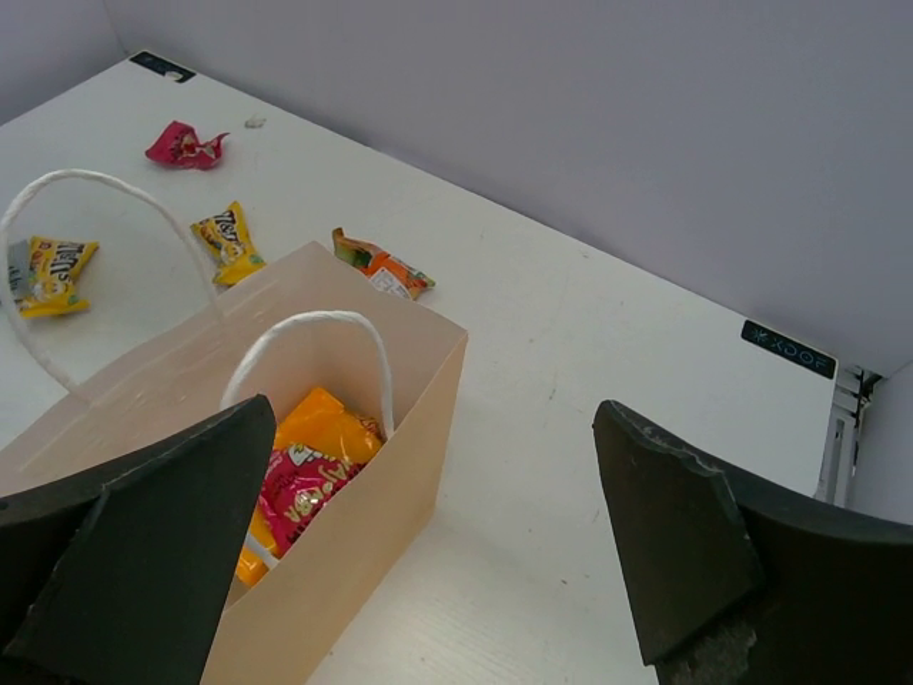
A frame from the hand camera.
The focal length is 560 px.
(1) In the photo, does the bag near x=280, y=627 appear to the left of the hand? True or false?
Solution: true
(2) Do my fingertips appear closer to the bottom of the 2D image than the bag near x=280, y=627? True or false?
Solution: false
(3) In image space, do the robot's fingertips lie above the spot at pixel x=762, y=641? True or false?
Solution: true
